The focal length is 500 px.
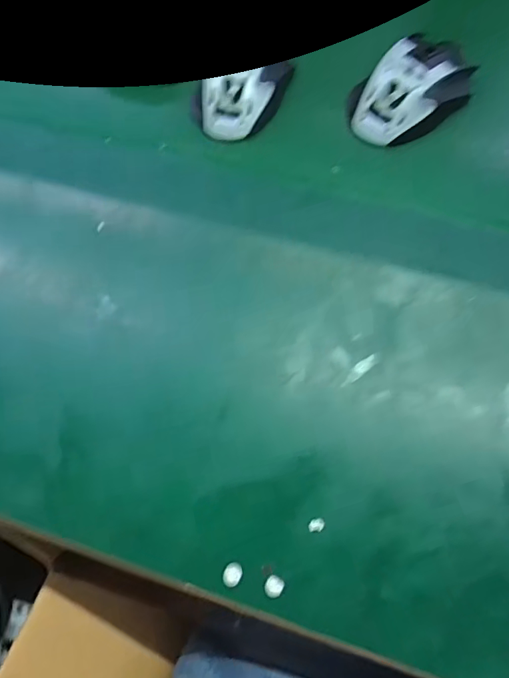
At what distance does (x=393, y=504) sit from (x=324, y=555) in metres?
0.054

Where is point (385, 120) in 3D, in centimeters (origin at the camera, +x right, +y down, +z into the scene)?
(10.5, -17.6, 40.3)

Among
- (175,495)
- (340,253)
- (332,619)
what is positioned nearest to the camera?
(332,619)

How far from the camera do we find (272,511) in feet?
1.051

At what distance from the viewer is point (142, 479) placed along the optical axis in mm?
333

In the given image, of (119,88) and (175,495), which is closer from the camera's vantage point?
(175,495)

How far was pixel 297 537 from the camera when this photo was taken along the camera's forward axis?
1.032ft

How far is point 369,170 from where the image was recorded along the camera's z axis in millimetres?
406

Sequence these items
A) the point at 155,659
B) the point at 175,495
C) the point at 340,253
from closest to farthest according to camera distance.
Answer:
the point at 175,495, the point at 340,253, the point at 155,659

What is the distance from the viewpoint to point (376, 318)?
1.167ft

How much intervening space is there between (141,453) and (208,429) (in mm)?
48

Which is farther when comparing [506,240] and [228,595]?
[506,240]

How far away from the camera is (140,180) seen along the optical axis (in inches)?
16.13

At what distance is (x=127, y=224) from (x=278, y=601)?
0.289 meters

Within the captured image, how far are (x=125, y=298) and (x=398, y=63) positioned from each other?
280mm

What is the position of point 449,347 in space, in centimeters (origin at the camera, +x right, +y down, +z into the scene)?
(13.3, 0.6, 34.2)

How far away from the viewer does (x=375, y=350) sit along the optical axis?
1.142 ft

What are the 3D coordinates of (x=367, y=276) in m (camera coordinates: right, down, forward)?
(0.082, -0.046, 0.366)

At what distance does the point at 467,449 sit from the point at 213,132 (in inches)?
12.25

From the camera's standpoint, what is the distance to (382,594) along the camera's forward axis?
0.983 ft

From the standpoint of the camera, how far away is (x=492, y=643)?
0.290 meters

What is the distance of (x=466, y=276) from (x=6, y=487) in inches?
13.63
